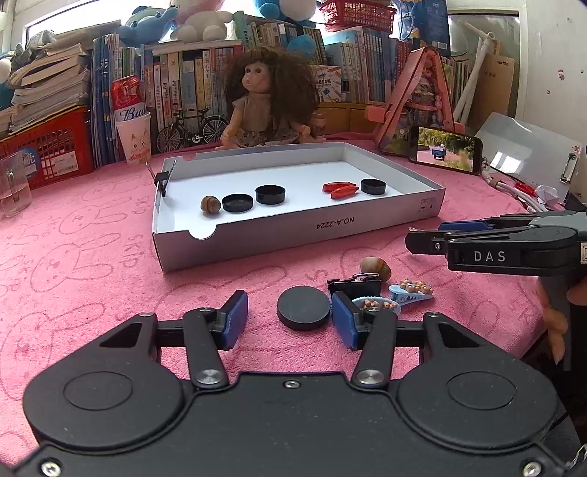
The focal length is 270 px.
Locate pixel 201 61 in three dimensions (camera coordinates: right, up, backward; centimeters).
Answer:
(-20.6, 39.0, -51.5)

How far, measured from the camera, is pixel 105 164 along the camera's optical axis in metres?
0.497

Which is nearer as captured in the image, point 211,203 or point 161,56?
point 211,203

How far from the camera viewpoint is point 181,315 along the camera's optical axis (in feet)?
0.528

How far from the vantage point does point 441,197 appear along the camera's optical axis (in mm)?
282

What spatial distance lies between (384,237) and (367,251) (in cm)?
3.2

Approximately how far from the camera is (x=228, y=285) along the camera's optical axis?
0.622 ft

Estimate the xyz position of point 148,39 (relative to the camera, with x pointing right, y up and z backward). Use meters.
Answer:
(-0.331, 0.446, -0.451)

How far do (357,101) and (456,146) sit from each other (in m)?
0.309

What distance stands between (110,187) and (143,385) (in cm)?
42.7

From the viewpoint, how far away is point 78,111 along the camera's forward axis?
391 mm

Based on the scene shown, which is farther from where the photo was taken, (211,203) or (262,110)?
(262,110)

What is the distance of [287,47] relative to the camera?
580 mm

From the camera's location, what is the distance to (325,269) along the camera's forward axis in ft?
0.684

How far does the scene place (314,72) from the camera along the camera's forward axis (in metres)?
0.585

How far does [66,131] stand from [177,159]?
33.1 cm

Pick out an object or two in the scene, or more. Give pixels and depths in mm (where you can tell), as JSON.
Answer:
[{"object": "glass", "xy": [13, 187]}, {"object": "doll", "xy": [268, 103], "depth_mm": 504}, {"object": "red basket", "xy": [48, 147]}, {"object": "phone", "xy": [446, 149], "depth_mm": 472}, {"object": "black binder clip", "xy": [358, 286], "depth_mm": 169}, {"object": "toy bicycle", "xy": [191, 130], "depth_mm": 557}]

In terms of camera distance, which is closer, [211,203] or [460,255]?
[460,255]
